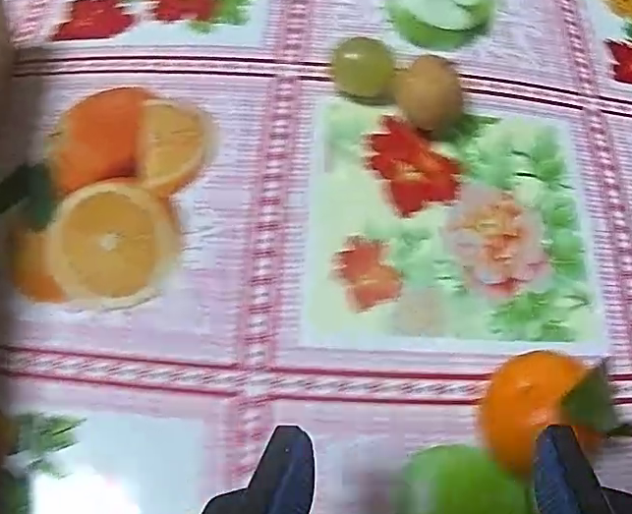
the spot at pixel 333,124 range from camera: 21.4 cm
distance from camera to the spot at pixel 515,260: 19.0 cm
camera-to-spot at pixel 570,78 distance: 23.1 cm
